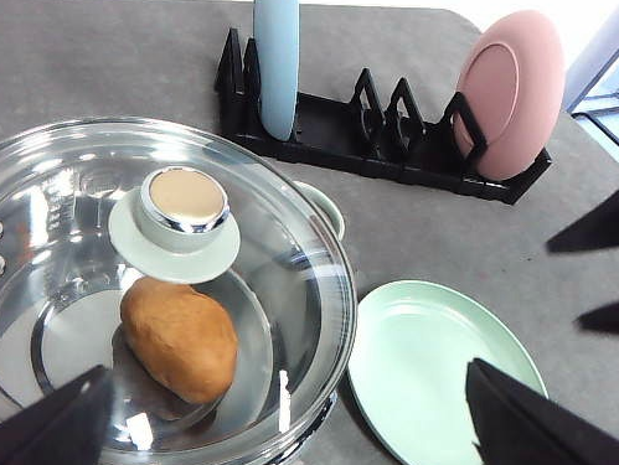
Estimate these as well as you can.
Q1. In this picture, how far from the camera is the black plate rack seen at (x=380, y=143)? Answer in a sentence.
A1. Measured from the camera, the black plate rack seen at (x=380, y=143) is 71.0 cm away.

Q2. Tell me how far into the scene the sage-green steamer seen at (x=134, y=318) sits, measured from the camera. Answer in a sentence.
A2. The camera sees the sage-green steamer seen at (x=134, y=318) at a depth of 35.1 cm.

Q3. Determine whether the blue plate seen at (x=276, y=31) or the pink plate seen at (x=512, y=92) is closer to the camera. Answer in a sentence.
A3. In the comparison between the blue plate seen at (x=276, y=31) and the pink plate seen at (x=512, y=92), the closer to the camera is the blue plate.

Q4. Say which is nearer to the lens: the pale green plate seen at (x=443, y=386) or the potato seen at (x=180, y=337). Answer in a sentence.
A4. For the pale green plate seen at (x=443, y=386) versus the potato seen at (x=180, y=337), closer to the camera is the potato.

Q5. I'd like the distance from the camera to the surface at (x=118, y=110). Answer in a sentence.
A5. The surface at (x=118, y=110) appears at a camera distance of 61.0 cm.

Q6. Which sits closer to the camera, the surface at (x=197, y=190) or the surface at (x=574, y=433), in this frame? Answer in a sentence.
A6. From the camera's viewpoint, the closer of the surface at (x=197, y=190) and the surface at (x=574, y=433) is the surface at (x=574, y=433).

